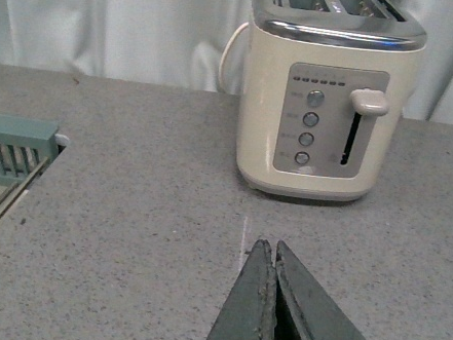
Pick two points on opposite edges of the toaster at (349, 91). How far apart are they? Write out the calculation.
Actual span ≈ 14.8 cm
Edges: (244, 79), (407, 98)
Apparent span = sqrt((407 - 244)^2 + (98 - 79)^2) = 164 px
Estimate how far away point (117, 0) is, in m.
0.598
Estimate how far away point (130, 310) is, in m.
0.315
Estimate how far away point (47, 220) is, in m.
0.391
